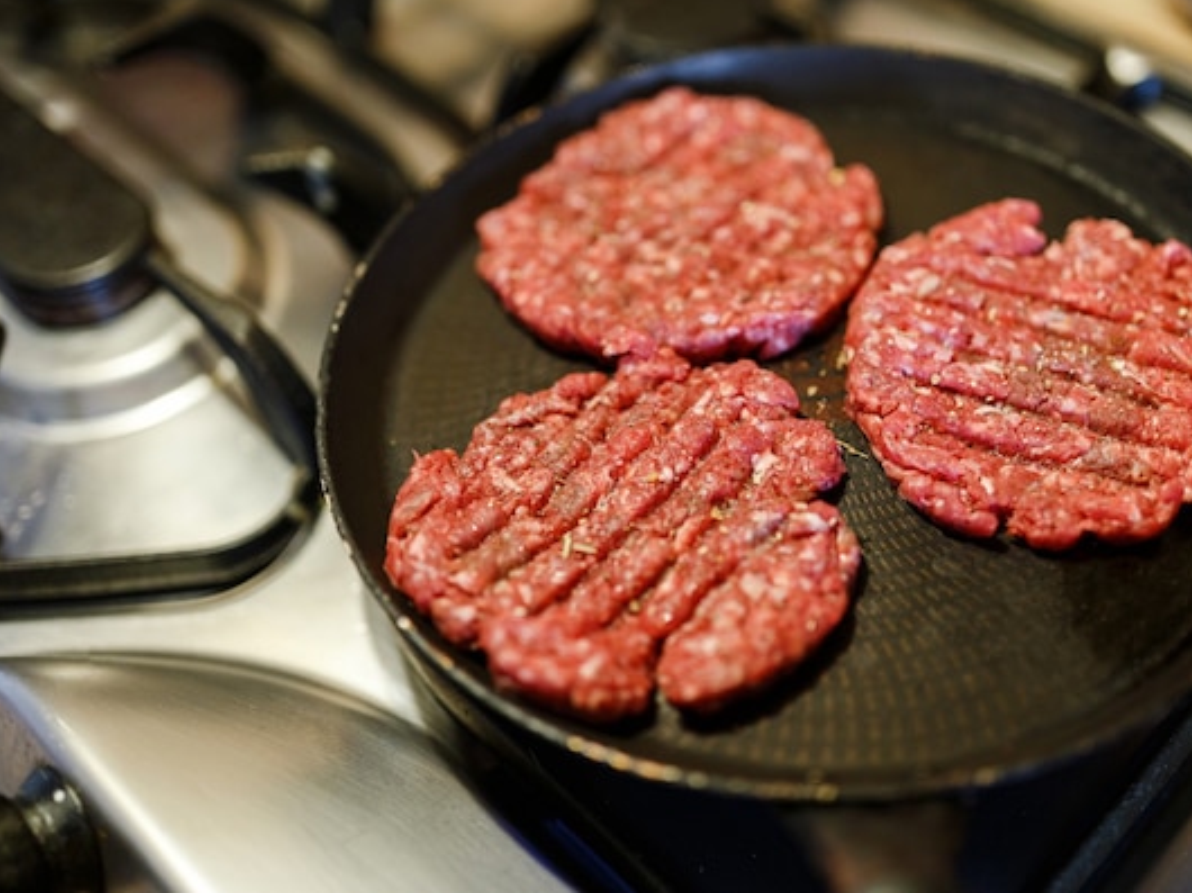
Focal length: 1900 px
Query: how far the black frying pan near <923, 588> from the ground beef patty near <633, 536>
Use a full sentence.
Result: From the black frying pan near <923, 588> to the ground beef patty near <633, 536> it is 74 mm.
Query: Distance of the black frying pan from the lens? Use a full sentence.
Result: The image puts the black frying pan at a depth of 473 mm.
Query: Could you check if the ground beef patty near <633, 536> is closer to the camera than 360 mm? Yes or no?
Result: no
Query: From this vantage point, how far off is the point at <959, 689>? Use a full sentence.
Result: From the lens, the point at <959, 689> is about 453 mm away.
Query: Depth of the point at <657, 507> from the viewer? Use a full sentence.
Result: The depth at the point at <657, 507> is 486 mm.
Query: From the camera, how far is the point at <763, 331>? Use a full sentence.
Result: The point at <763, 331> is at a depth of 521 mm.
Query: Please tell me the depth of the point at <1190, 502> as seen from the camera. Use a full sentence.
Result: In camera coordinates, the point at <1190, 502> has a depth of 478 mm.
